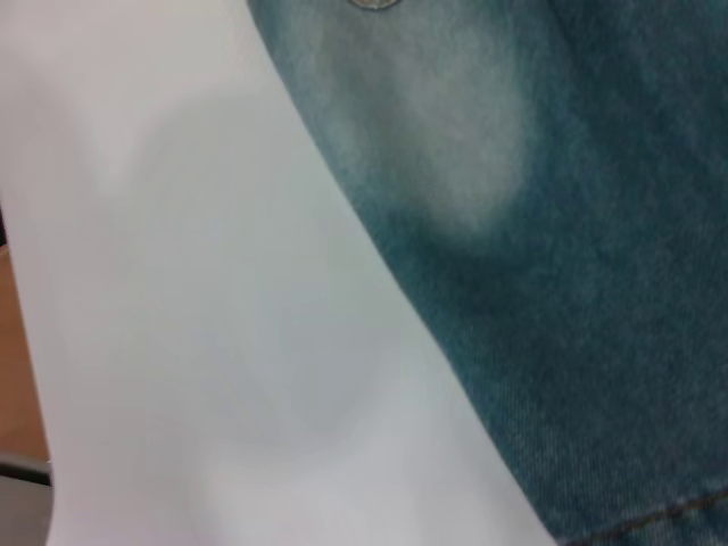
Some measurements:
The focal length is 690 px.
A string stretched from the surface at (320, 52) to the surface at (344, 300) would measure 10.2 centimeters.
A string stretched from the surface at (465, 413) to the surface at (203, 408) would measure 9.7 centimeters.
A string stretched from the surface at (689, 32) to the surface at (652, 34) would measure 1.2 centimeters.
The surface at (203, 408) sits 25.3 centimeters from the camera.
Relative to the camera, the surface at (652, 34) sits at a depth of 23.9 centimeters.
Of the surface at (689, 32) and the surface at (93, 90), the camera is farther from the surface at (93, 90).
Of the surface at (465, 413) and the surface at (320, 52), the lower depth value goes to the surface at (465, 413).
